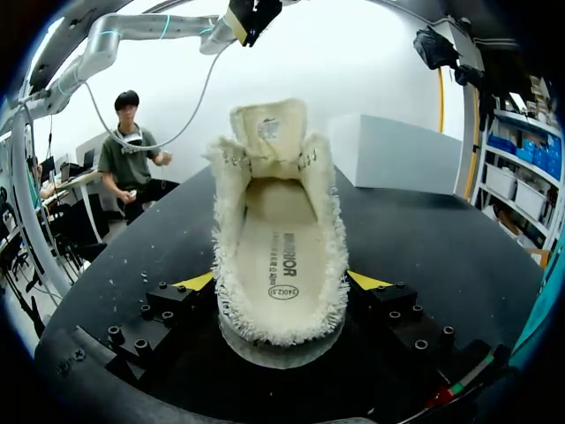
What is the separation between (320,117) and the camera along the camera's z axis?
139.4 cm

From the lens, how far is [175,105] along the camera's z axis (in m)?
1.26

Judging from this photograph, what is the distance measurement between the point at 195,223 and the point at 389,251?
223 mm

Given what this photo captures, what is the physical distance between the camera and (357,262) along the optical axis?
0.497 ft

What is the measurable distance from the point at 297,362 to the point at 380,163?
1.146 ft

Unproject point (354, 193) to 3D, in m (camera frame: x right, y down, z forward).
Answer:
(0.125, -0.029, 0.312)

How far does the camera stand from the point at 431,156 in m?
0.29

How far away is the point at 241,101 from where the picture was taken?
1.33m

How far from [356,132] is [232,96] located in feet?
4.55

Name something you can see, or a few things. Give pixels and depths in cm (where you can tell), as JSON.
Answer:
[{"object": "pale printed insole", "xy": [278, 257]}, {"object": "tongue", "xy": [269, 127], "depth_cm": 18.3}]

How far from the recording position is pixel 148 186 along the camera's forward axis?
1.11 meters

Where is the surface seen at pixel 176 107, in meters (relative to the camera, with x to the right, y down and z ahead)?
(-0.945, -0.901, 1.267)

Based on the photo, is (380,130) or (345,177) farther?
(345,177)

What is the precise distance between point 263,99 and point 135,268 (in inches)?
60.63

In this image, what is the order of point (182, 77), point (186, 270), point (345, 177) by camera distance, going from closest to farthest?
point (186, 270) < point (345, 177) < point (182, 77)

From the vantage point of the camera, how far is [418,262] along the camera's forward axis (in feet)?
0.46

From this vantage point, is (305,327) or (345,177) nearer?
(305,327)

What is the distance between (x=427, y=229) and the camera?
0.637 feet
